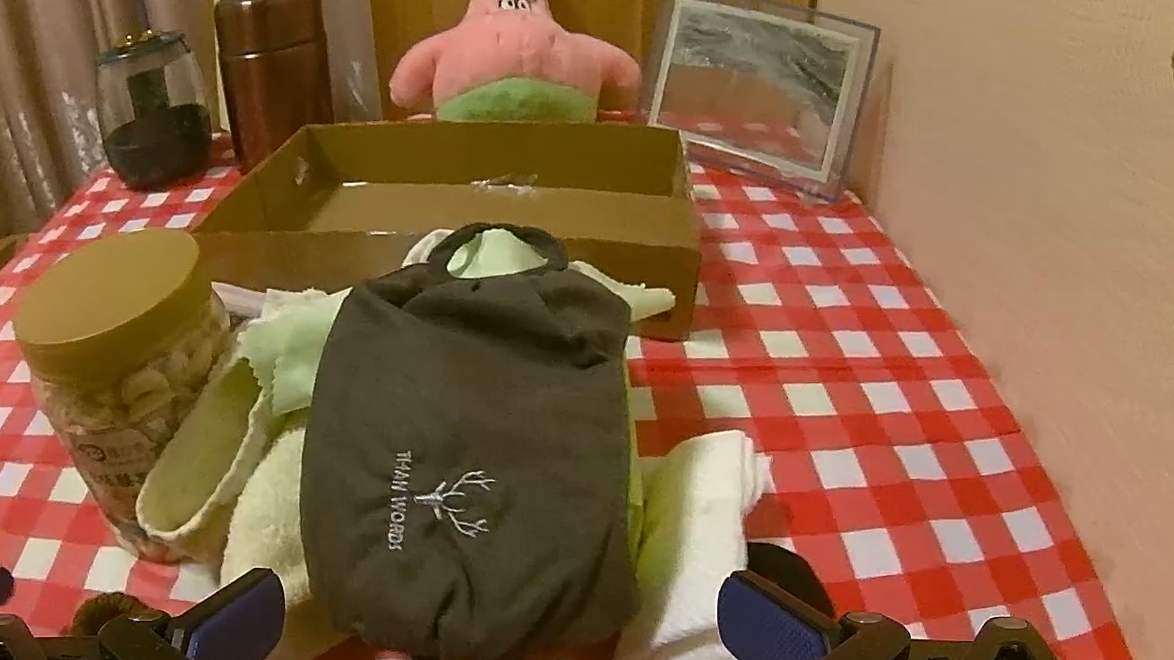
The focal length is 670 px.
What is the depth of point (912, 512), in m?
0.30
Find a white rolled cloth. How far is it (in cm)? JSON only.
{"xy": [691, 558], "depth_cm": 23.8}
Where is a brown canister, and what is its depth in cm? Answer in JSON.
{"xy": [274, 64], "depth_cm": 55.2}
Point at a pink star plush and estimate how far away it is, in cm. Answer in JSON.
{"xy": [514, 47], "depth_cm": 54.2}
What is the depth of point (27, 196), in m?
1.66
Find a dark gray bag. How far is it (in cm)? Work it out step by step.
Pixel: (470, 458)
Edges: (301, 459), (632, 453)
Span in the image = sqrt((632 - 301)**2 + (459 - 453)**2) = 331 px
Actual span ~ 11.4 cm
Distance from the camera = focal length * actual span / span in the image = 670 * 11.4 / 331 = 23.1 cm
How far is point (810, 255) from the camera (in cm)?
48.4
